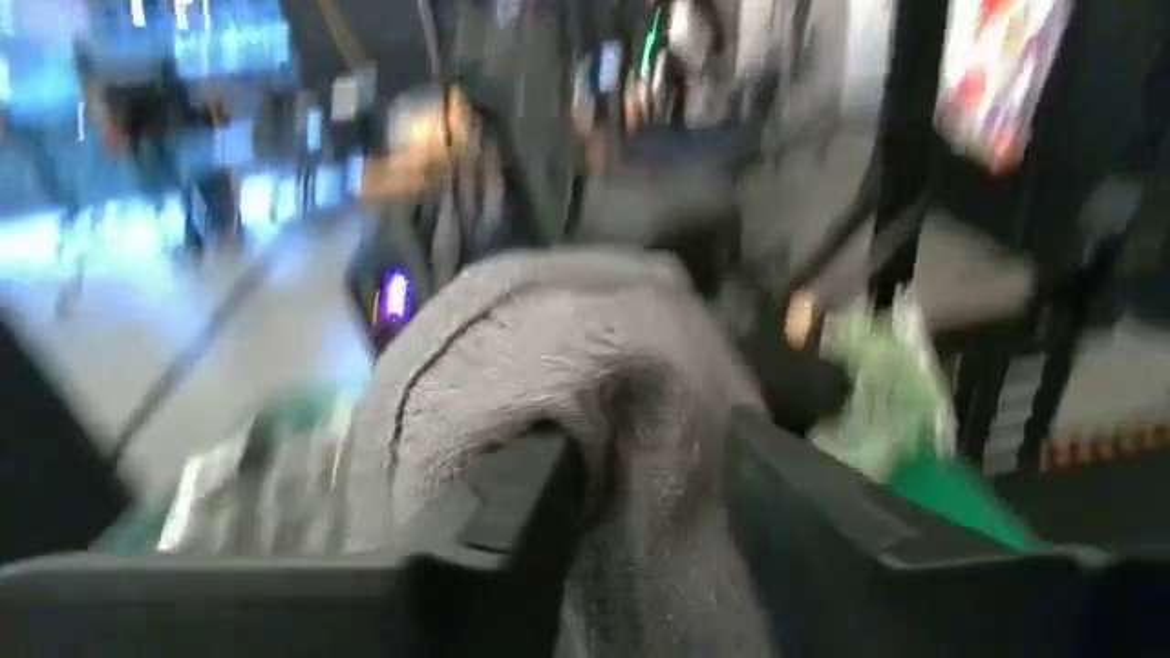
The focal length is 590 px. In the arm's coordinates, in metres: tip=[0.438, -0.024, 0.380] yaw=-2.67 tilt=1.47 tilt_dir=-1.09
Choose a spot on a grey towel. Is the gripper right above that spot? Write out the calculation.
Grey towel: pixel (604, 348)
Going straight down, the gripper lands at: (649, 464)
Gap right in the image ≈ -0.005 m
Gap up in the image ≈ 0.005 m
Image right, in the arm's axes = (cos(yaw), sin(yaw)) = (cos(-2.67), sin(-2.67)) = (-0.891, -0.454)
Image up, in the arm's axes = (-sin(yaw), cos(yaw)) = (0.454, -0.891)
Move = gap right × image right + gap up × image up = -0.005 × (-0.891, -0.454) + 0.005 × (0.454, -0.891) = (0.007, -0.002) m
Goal = tip + move = (0.438, -0.024) + (0.007, -0.002) = (0.445, -0.026) m
Distance to move = √(0.007² + (-0.002)²) = 0.007 m
Lined up (within 0.02 m)? 0.007 < 0.02, so yes
